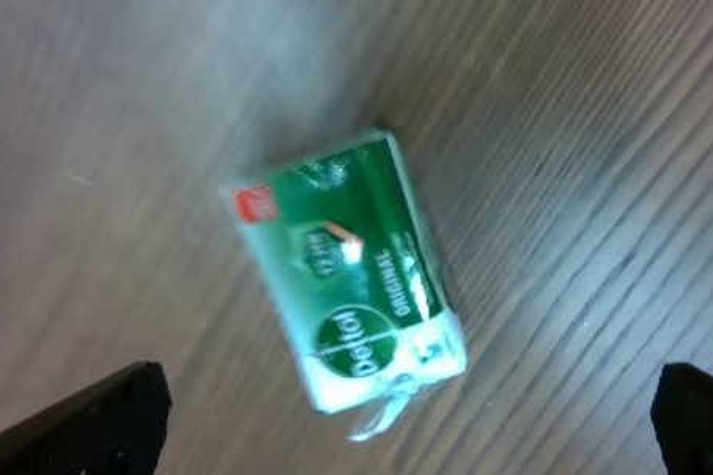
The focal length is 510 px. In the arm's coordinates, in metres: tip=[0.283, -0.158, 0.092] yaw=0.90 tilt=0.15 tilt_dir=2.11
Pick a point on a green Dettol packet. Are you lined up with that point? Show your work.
Green Dettol packet: pixel (329, 213)
Where the gripper would land: (391, 246)
Error right in the picture: about -0.019 m
Error up in the picture: about 0.011 m
Picture right, in the arm's axes = (cos(yaw), sin(yaw)) = (cos(0.90), sin(0.90)) = (0.622, 0.783)
Picture up, in the arm's axes = (-sin(yaw), cos(yaw)) = (-0.783, 0.622)
Move = error right * picture right + error up * picture up = -0.019 * (0.622, 0.783) + 0.011 * (-0.783, 0.622) = (-0.020, -0.008) m
Target = tip + move = (0.283, -0.158) + (-0.020, -0.008) = (0.263, -0.166) m
Distance to move = sqrt((-0.020)^2 + (-0.008)^2) = 0.022 m
Lined up (within 0.02 m)? 0.022 >= 0.02, so no
